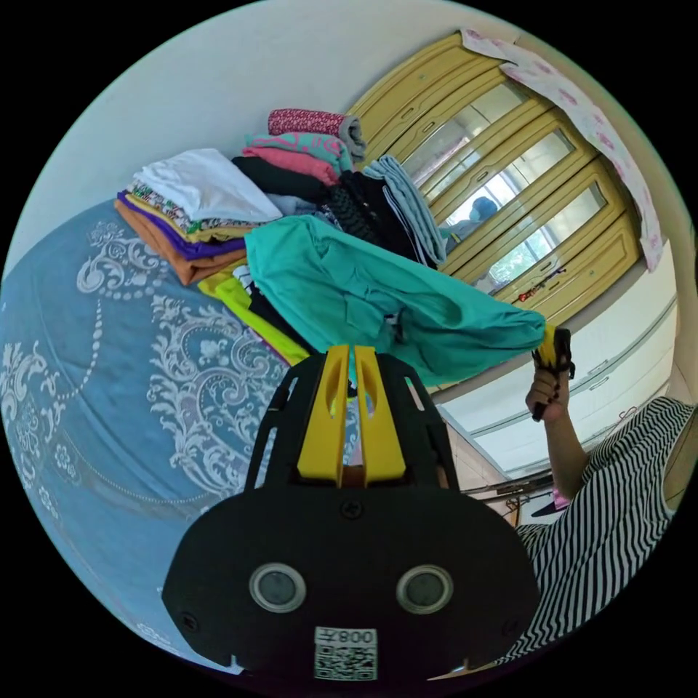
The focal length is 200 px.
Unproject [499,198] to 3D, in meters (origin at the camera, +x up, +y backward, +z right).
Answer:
(0.928, -0.801, 0.867)

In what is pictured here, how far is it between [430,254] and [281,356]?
2.001ft

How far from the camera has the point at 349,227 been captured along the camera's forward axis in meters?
0.69

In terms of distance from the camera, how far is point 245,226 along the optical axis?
0.46 m

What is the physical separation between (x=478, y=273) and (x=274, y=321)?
1.29 m

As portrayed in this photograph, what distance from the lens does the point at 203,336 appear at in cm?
37.3

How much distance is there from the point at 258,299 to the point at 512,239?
141.0 cm

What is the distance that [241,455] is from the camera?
0.32 metres

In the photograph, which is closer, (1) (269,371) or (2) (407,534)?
(2) (407,534)

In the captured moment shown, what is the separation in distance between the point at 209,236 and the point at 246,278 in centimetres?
14.4

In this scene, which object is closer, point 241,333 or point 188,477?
point 188,477

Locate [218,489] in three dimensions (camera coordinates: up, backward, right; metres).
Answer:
(-0.234, -0.268, -0.235)

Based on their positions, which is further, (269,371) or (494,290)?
(494,290)

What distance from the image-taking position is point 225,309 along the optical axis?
43.7 centimetres

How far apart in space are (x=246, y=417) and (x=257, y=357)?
14.1 centimetres

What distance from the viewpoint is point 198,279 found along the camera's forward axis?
405 millimetres

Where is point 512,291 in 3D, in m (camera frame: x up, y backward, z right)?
(0.418, -1.054, 1.047)

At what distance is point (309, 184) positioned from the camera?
61.3cm

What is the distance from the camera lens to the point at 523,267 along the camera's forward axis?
964 millimetres

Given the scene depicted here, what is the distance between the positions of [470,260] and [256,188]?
123.5 cm

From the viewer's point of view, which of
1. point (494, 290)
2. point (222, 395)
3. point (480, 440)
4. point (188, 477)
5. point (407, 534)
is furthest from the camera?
point (480, 440)

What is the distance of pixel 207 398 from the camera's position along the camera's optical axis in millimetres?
332

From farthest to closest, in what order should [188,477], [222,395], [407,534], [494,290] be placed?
[494,290]
[222,395]
[188,477]
[407,534]
